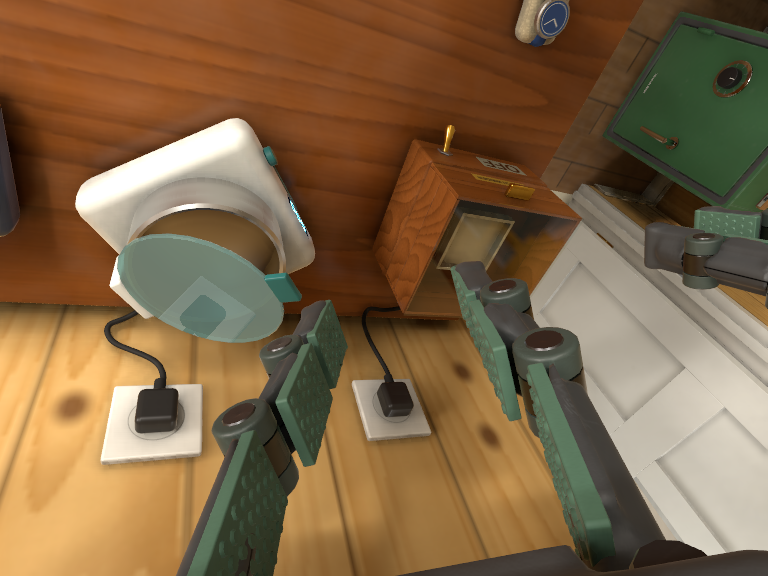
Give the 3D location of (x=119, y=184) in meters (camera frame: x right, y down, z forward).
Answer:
(-0.228, -0.089, 0.375)

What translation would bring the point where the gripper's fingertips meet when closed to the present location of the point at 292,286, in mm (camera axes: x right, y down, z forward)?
(-78, -17, 175)

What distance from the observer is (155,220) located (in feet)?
1.15

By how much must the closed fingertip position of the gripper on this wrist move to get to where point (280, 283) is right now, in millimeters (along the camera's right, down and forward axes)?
(-86, -20, 171)

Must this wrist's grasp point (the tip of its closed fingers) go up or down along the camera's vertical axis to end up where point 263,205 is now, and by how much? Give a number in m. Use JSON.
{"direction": "up", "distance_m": 0.093}

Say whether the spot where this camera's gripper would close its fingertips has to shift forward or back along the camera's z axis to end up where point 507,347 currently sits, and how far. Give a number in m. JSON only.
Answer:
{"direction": "back", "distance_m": 0.046}

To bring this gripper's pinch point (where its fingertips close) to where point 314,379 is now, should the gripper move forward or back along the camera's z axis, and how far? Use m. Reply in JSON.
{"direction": "back", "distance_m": 0.026}

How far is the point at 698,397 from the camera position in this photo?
1.27m

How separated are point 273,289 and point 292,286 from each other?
0.054ft

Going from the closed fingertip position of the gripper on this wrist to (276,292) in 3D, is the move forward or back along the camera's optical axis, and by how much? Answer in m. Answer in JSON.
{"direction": "forward", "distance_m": 0.181}

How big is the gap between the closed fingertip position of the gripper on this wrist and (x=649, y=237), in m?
0.17

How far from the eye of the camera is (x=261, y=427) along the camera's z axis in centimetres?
11.4

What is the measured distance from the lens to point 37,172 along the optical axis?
0.40 meters

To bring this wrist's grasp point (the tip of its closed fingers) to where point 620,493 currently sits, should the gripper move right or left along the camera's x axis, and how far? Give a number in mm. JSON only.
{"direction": "right", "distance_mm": 33}

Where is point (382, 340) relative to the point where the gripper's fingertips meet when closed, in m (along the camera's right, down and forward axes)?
(-0.008, 0.062, 0.473)

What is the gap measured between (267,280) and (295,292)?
2.4cm

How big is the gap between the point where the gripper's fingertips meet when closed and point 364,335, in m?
0.47

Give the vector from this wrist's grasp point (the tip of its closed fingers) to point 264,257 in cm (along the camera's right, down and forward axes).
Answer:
(-13.0, -4.8, 28.5)

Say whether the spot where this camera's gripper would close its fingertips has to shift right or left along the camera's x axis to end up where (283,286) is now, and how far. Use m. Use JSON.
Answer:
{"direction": "left", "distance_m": 0.085}

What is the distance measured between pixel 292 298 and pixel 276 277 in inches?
0.97
